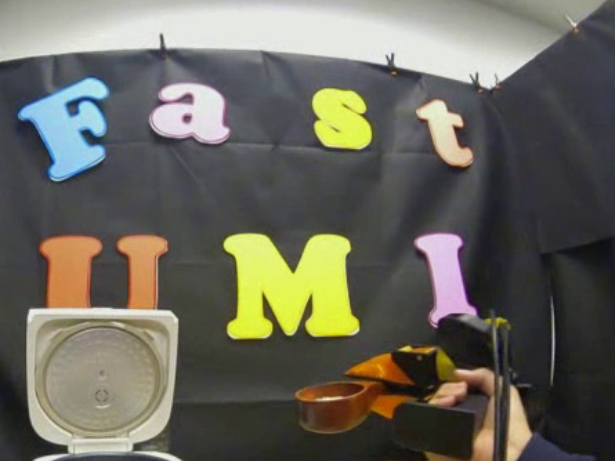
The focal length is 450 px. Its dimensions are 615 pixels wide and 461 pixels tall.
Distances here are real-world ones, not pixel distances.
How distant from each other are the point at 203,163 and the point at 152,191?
0.171 meters

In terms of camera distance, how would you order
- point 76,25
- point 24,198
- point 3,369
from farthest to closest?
1. point 76,25
2. point 24,198
3. point 3,369

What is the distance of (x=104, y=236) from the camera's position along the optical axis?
3.346 feet

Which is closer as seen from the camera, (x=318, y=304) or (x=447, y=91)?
(x=318, y=304)

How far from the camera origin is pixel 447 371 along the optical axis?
0.378 metres

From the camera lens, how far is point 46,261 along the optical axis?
0.942 metres

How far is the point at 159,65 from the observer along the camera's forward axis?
49.01 inches

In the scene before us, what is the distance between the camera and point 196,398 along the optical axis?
956 mm

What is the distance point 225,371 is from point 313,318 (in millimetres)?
276

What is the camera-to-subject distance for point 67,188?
3.365ft

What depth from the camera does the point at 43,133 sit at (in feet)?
3.431

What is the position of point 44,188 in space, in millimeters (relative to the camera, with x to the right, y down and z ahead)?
(-671, -151, 1004)

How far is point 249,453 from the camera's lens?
37.09 inches

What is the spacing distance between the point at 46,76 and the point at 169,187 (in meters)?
0.573

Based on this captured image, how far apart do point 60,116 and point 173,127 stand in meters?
0.328

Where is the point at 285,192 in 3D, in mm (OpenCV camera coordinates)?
(-57, -118, 1228)

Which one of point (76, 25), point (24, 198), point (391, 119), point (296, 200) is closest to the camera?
point (24, 198)

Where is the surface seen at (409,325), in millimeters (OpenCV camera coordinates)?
(296, 274, 1182)

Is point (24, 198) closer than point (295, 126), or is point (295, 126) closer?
point (24, 198)

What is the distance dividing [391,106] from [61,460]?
4.754ft

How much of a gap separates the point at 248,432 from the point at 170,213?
2.185ft

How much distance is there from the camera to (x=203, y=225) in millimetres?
1124

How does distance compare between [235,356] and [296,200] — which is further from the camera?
[296,200]
